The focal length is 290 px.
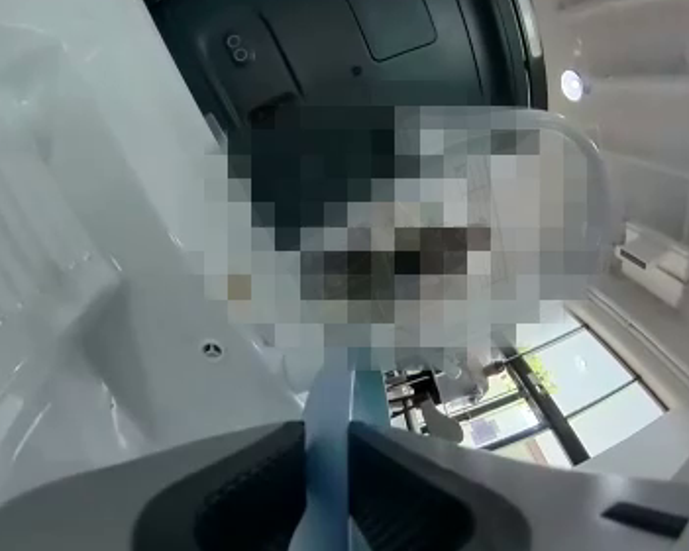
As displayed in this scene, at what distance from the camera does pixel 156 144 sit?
0.202 metres

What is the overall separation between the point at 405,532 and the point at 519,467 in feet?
0.121

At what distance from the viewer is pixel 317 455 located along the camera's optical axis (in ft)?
0.317

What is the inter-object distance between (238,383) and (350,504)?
0.211 metres

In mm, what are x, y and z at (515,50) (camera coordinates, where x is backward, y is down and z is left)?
(-409, -395, -306)

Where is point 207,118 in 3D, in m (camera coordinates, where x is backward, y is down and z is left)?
(-0.439, -0.271, 0.231)

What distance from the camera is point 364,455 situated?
0.085m

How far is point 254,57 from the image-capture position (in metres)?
0.401

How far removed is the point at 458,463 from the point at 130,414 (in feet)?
1.045

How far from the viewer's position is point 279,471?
7.6 centimetres

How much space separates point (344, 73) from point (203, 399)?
514 mm

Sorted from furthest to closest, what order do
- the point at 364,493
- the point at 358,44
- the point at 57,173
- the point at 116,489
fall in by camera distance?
the point at 358,44
the point at 57,173
the point at 364,493
the point at 116,489

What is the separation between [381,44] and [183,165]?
1.294 ft

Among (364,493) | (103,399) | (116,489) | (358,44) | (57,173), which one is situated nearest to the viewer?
(116,489)

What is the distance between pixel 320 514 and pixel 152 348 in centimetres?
22.4

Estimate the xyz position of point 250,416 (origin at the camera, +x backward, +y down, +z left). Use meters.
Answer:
(-0.286, 0.152, 0.099)

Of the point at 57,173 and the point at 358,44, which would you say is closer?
the point at 57,173

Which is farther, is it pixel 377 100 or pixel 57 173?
pixel 377 100

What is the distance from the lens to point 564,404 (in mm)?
3981

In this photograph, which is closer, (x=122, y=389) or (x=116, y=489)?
(x=116, y=489)

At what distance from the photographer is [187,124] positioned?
238 millimetres

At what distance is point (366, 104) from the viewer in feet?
1.525

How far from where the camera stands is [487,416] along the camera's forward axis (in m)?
4.444
